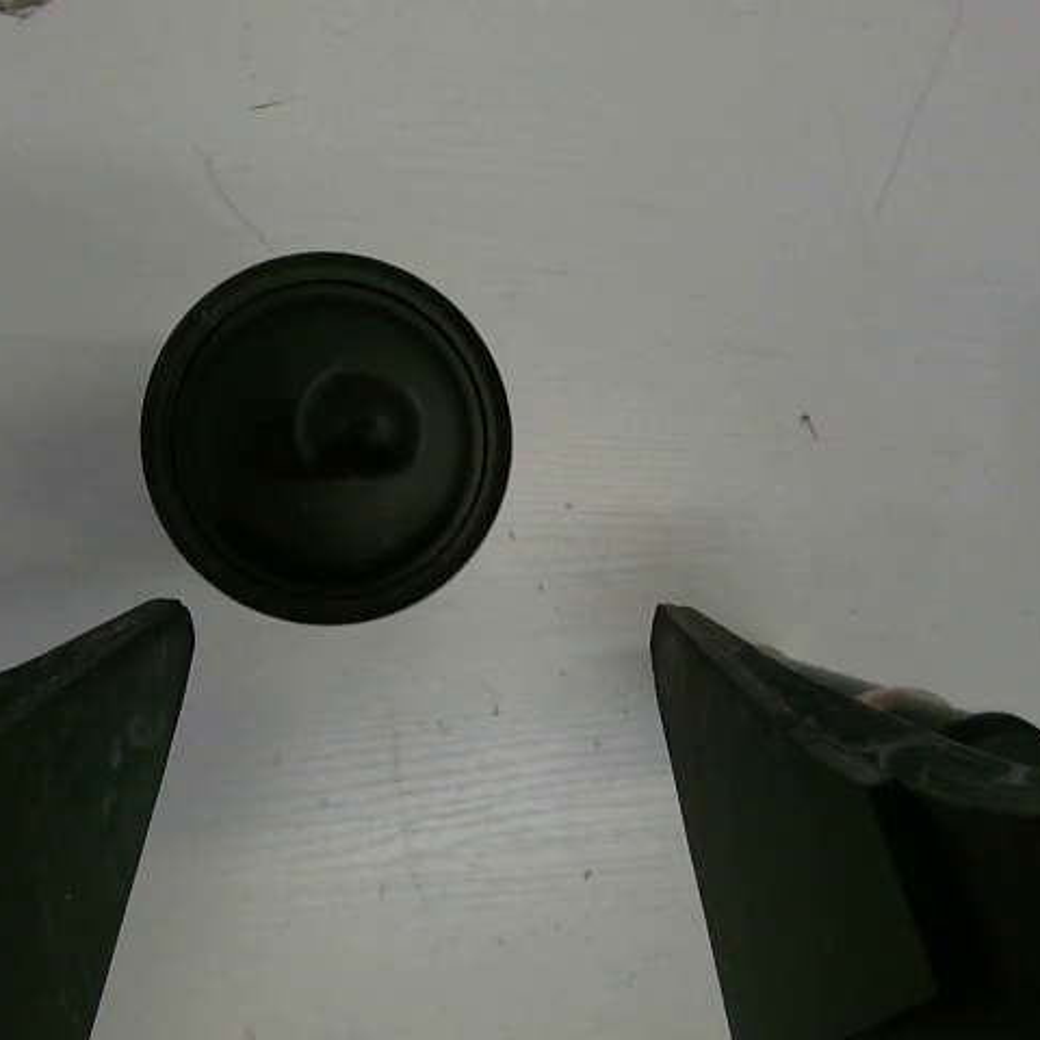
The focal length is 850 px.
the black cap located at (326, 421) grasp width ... 6.0cm
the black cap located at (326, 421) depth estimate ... 11.6cm
